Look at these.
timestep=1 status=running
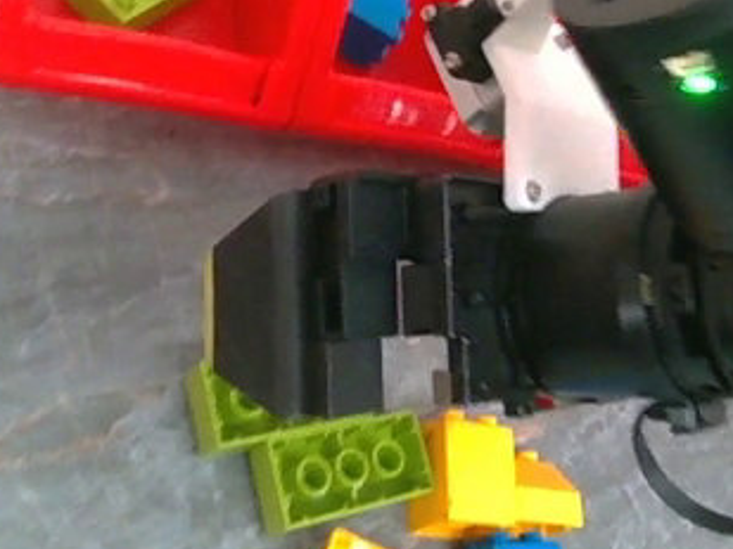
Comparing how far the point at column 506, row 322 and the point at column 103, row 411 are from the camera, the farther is the point at column 103, row 411.
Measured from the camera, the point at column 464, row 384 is 24 centimeters away.
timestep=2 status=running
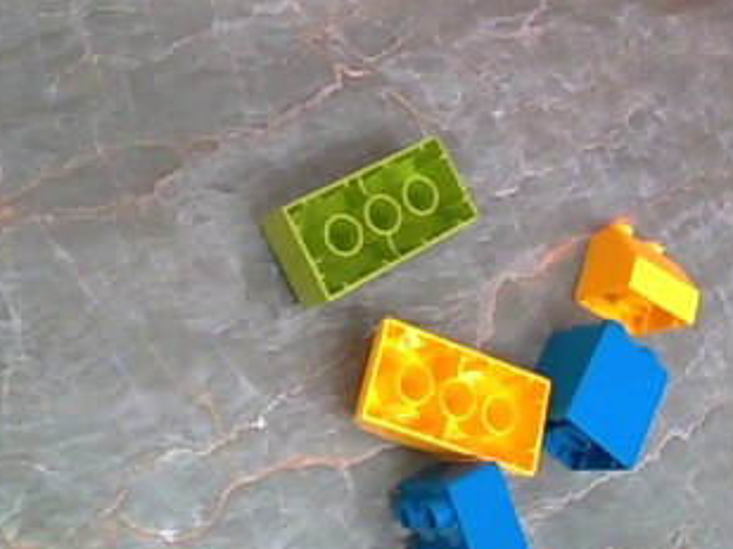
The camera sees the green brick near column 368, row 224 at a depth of 29 centimeters.
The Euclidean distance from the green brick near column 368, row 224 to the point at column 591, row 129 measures 13 centimeters.
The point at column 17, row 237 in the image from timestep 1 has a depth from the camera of 35 centimeters.
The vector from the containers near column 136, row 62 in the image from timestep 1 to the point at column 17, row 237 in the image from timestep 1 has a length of 8 centimeters.
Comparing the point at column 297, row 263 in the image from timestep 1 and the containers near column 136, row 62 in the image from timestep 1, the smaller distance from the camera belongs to the point at column 297, row 263 in the image from timestep 1.
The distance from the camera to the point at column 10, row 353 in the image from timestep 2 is 26 centimeters.
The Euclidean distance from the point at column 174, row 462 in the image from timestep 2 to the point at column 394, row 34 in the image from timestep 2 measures 17 centimeters.
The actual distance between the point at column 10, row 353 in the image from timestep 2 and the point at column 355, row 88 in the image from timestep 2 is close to 14 centimeters.
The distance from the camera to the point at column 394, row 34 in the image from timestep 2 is 34 centimeters.
